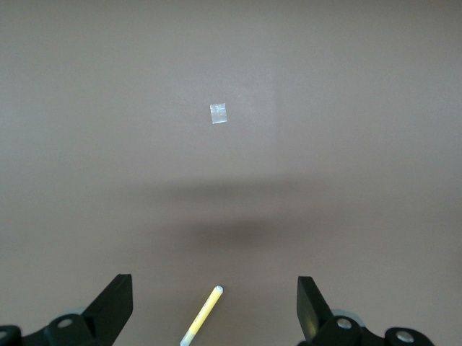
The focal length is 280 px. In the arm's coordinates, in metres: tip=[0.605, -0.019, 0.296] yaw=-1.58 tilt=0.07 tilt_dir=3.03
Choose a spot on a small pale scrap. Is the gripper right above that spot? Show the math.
Small pale scrap: at (217, 109)
Going straight down, the gripper lands at: (228, 185)
Gap right in the picture ≈ -0.015 m
Gap up in the picture ≈ 0.122 m
Picture right, in the arm's axes = (cos(yaw), sin(yaw)) = (cos(-1.58), sin(-1.58)) = (-0.009, -1.000)
Picture up, in the arm's axes = (-sin(yaw), cos(yaw)) = (1.000, -0.009)
Move = gap right * picture right + gap up * picture up = -0.015 * (-0.009, -1.000) + 0.122 * (1.000, -0.009) = (0.122, 0.014) m
Goal = tip + move = (0.605, -0.019) + (0.122, 0.014) = (0.727, -0.005) m
Length of the move = sqrt(0.122^2 + 0.014^2) = 0.123 m
Lined up (within 0.02 m)? 0.123 >= 0.02, so no
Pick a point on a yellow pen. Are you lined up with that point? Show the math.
Yellow pen: at (215, 295)
Going straight down, the gripper lands at: (228, 185)
Gap right in the picture ≈ -0.026 m
Gap up in the picture ≈ -0.190 m
Picture right, in the arm's axes = (cos(yaw), sin(yaw)) = (cos(-1.58), sin(-1.58)) = (-0.009, -1.000)
Picture up, in the arm's axes = (-sin(yaw), cos(yaw)) = (1.000, -0.009)
Move = gap right * picture right + gap up * picture up = -0.026 * (-0.009, -1.000) + (-0.190) * (1.000, -0.009) = (-0.190, 0.028) m
Goal = tip + move = (0.605, -0.019) + (-0.190, 0.028) = (0.415, 0.009) m
Length of the move = sqrt((-0.190)^2 + 0.028^2) = 0.192 m
Lined up (within 0.02 m)? 0.192 >= 0.02, so no
